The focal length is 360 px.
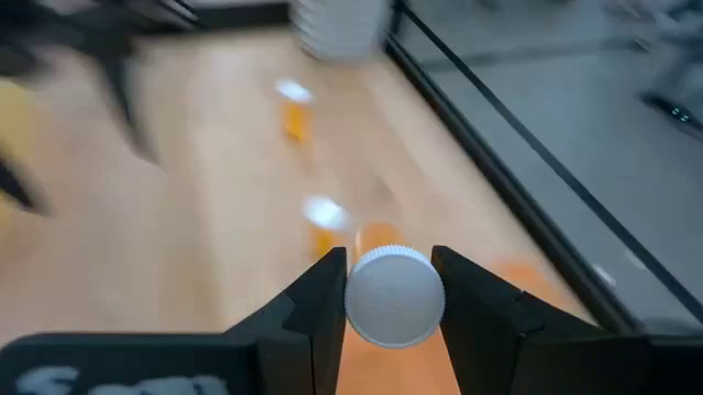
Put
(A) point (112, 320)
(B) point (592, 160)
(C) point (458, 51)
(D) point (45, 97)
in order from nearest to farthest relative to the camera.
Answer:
(A) point (112, 320) < (D) point (45, 97) < (B) point (592, 160) < (C) point (458, 51)

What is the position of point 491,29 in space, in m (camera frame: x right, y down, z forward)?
(0.975, -1.202, 2.495)

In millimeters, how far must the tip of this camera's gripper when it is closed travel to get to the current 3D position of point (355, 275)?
20

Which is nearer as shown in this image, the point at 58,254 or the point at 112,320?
the point at 112,320

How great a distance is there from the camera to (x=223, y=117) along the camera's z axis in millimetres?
434

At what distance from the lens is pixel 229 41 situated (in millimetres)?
548

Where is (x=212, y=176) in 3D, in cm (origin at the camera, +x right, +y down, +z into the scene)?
(-14.8, -2.5, 37.5)

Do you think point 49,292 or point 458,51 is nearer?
point 49,292

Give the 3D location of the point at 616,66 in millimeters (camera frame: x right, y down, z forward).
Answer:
(1720, -869, 2302)

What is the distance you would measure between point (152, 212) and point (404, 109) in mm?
322

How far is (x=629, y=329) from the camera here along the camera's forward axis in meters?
0.286

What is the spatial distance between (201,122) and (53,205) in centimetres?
16.9

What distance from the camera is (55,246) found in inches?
12.19

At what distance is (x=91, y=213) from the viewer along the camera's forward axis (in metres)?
0.333

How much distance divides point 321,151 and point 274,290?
17.3cm

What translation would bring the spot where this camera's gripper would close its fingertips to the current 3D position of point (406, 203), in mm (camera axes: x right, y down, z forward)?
(45, -14, 263)

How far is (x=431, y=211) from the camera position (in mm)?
368

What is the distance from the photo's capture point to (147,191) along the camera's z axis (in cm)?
35.5

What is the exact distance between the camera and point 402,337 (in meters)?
0.090

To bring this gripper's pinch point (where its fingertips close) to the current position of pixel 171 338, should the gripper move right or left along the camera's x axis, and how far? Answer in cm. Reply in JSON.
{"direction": "left", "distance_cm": 2.9}

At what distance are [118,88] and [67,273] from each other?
0.190m

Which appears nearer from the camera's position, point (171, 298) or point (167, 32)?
point (171, 298)

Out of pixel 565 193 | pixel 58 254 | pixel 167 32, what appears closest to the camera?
pixel 58 254

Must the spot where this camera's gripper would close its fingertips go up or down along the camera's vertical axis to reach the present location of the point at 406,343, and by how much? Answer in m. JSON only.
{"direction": "down", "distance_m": 0.018}

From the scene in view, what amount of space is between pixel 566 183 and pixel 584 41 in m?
1.558

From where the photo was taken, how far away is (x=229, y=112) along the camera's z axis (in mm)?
440

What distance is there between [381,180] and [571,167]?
1602mm
